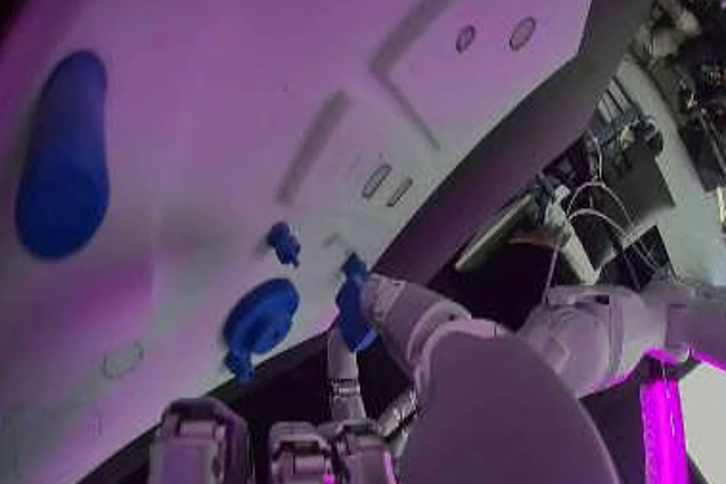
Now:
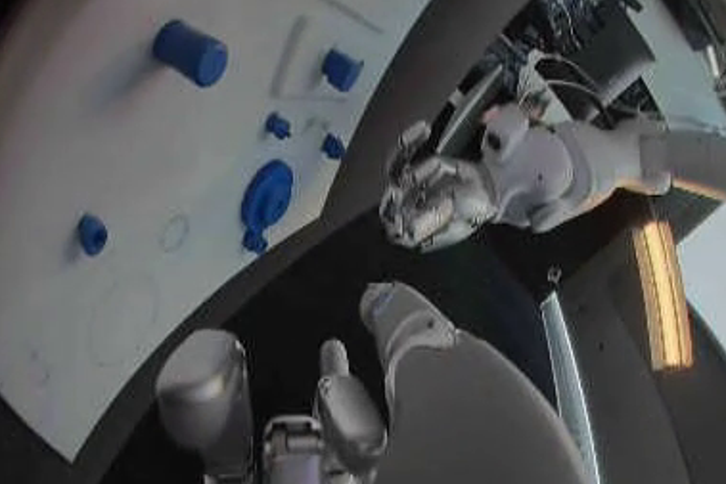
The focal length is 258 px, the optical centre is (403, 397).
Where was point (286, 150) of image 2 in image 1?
[292, 269]
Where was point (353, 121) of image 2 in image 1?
[382, 244]
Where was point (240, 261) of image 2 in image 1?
[219, 377]
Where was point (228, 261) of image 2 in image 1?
[204, 378]
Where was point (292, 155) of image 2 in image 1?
[299, 276]
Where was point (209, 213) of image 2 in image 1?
[177, 333]
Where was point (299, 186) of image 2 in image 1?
[305, 313]
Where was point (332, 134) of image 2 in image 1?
[355, 256]
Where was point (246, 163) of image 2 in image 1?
[235, 279]
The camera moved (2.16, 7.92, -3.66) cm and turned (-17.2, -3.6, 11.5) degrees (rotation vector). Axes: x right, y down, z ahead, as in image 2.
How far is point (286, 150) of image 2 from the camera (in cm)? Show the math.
In image 1: (292, 269)
Lens distortion: too large to triangulate
Estimated depth ≈ 18.5 cm
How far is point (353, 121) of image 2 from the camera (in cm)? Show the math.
In image 1: (382, 244)
Lens distortion: too large to triangulate
Estimated depth ≈ 24.4 cm
